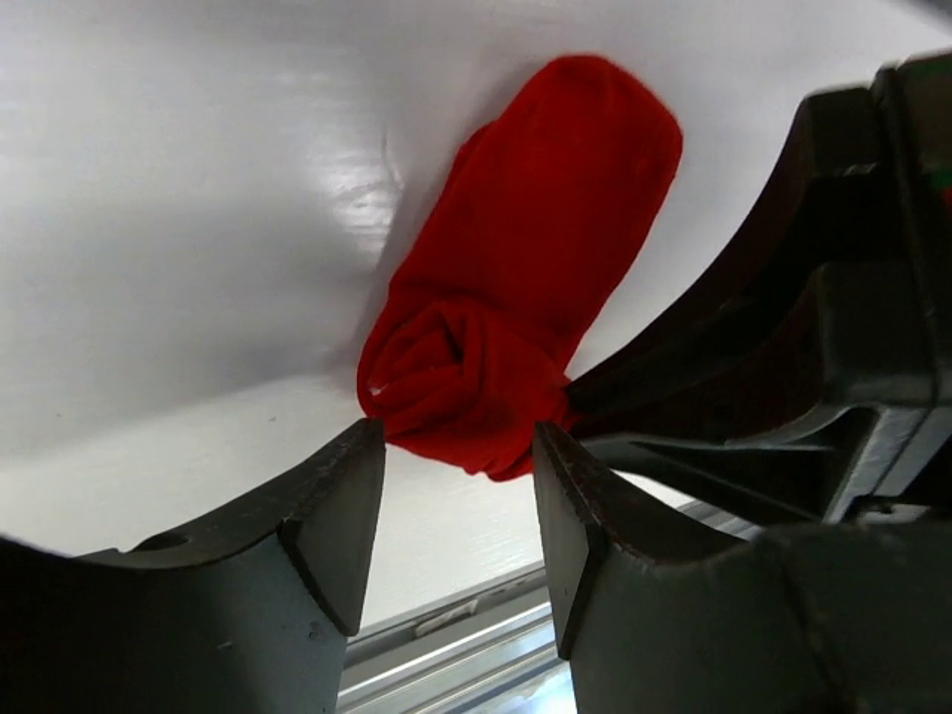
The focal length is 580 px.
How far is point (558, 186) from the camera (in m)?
0.165
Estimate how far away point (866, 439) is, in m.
0.094
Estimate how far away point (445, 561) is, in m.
0.238
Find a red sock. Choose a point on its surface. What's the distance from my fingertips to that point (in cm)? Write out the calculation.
Where the fingertips would meet: pixel (457, 429), depth ~ 14.9 cm
Red sock: pixel (537, 226), depth ~ 16.7 cm
Forward = object depth - fingertip depth = 16.7 - 14.9 = 1.8 cm
Right of the fingertips ~ 2.2 cm
Down from the fingertips ~ -5.6 cm
Straight-line distance = sqrt(forward**2 + right**2 + down**2) = sqrt(1.8**2 + 2.2**2 + (-5.6)**2) = 6.3 cm
